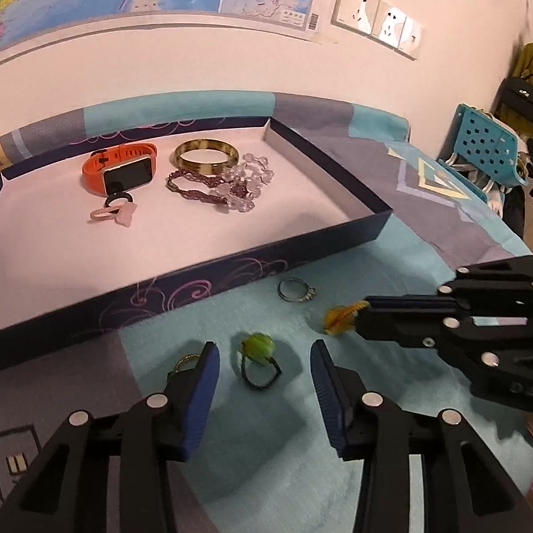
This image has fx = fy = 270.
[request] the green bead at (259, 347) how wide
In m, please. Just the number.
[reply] 0.014
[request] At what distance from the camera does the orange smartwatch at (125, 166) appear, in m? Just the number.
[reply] 0.176
